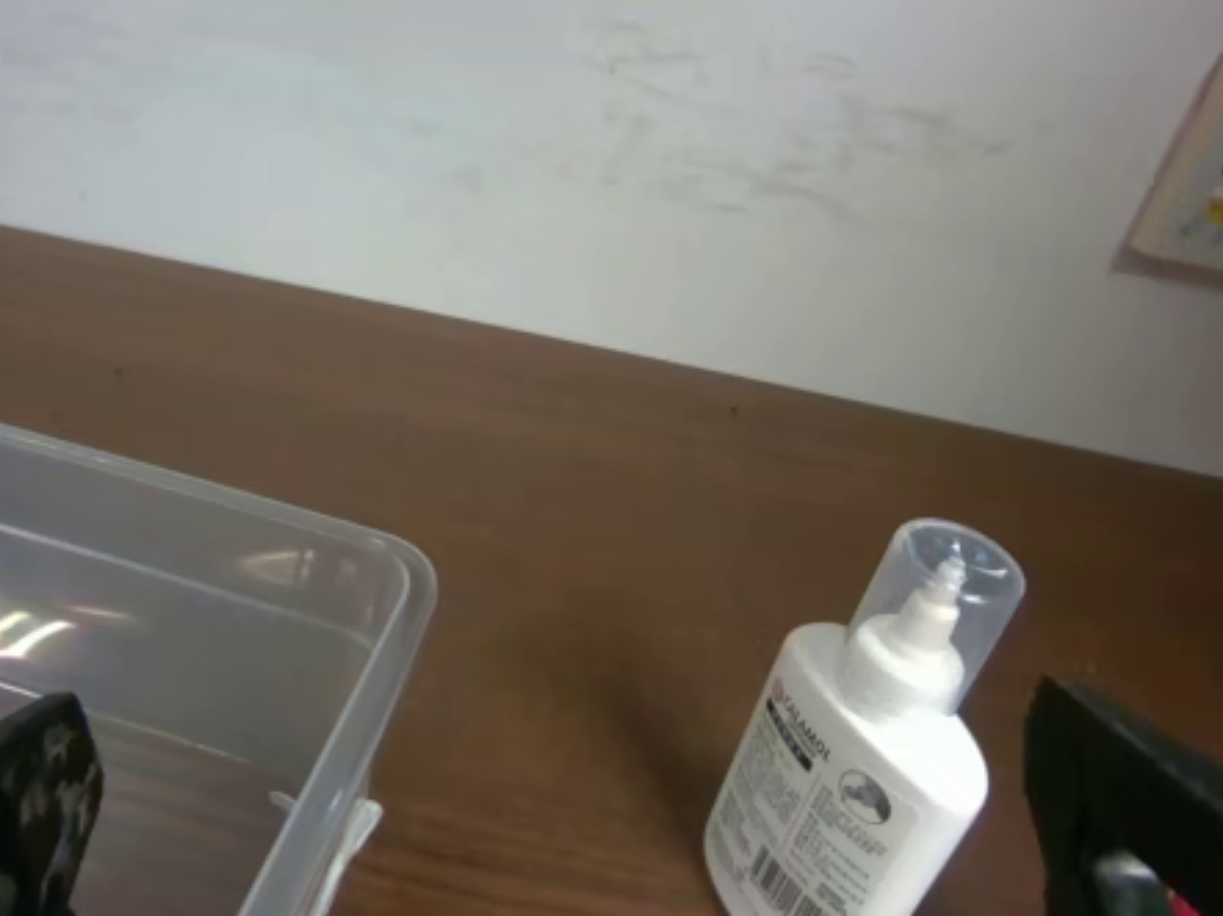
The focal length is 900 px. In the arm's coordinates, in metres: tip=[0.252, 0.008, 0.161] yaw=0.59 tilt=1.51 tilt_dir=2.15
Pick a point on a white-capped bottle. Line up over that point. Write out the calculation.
White-capped bottle: pixel (856, 781)
Where the gripper would land: below the picture
Offset right in the picture ≈ 0.099 m
Offset up in the picture ≈ 0.083 m
Picture right, in the arm's axes = (cos(yaw), sin(yaw)) = (cos(0.59), sin(0.59)) = (0.831, 0.556)
Picture up, in the arm's axes = (-sin(yaw), cos(yaw)) = (-0.556, 0.831)
Move = offset right × picture right + offset up × picture up = 0.099 × (0.831, 0.556) + 0.083 × (-0.556, 0.831) = (0.036, 0.124) m
Target = tip + move = (0.252, 0.008) + (0.036, 0.124) = (0.288, 0.132) m
Distance to move = √(0.036² + 0.124²) = 0.129 m
Already lined up (within 0.02 m)? 0.129 ≥ 0.02, so no
